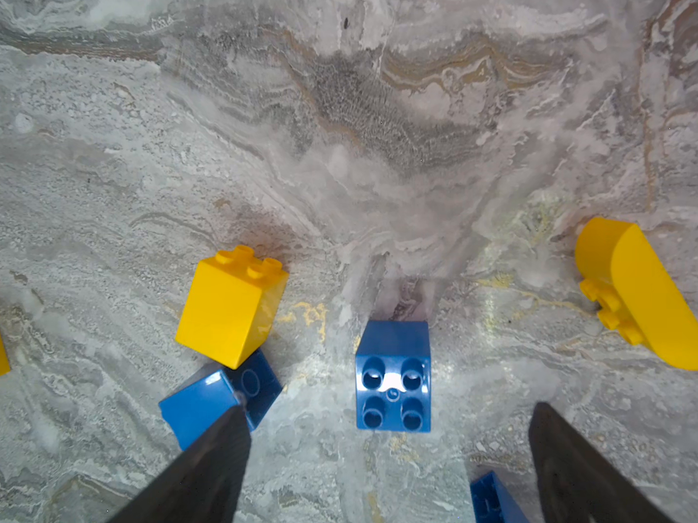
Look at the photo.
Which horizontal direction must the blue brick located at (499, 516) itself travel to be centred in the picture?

left

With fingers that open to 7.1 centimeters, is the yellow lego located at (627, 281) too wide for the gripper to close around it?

no

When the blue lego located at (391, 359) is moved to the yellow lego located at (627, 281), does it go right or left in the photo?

right

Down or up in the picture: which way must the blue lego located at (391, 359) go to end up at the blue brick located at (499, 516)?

down

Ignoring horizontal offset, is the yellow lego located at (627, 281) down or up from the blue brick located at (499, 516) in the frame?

up

